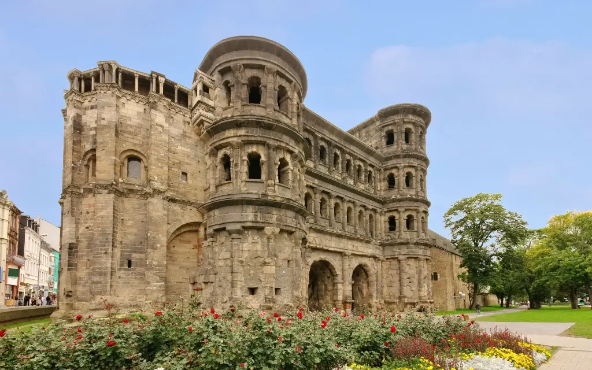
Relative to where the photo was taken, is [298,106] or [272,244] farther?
[298,106]

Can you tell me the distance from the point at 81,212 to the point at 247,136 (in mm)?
8630

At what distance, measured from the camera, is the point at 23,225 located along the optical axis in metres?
48.7

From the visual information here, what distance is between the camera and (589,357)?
12.3m

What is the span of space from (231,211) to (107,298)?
6.64 m

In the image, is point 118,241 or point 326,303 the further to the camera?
point 326,303

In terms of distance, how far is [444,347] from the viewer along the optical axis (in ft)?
37.7

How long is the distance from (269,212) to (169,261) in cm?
571

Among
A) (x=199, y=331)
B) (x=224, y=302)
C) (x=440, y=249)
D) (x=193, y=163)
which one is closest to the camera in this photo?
(x=199, y=331)

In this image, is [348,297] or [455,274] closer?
[348,297]

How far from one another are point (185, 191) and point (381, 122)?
20.7 m

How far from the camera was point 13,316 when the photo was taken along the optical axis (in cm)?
1856

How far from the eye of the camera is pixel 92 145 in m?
19.0

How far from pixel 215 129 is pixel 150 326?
1333 centimetres

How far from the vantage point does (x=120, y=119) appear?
63.5ft

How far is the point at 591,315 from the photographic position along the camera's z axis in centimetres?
2867

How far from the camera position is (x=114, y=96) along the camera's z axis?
1917 centimetres

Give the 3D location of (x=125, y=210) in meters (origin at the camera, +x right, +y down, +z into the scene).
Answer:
(-8.23, 1.22, 18.72)

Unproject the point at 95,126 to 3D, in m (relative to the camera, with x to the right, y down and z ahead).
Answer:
(-9.82, -2.84, 18.94)

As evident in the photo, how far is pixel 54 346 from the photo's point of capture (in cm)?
714

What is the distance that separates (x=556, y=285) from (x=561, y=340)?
3117 centimetres

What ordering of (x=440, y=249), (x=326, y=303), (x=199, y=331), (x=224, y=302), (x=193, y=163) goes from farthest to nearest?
(x=440, y=249), (x=326, y=303), (x=193, y=163), (x=224, y=302), (x=199, y=331)

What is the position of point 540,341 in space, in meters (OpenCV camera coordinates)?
(10.17, 6.50, 16.09)
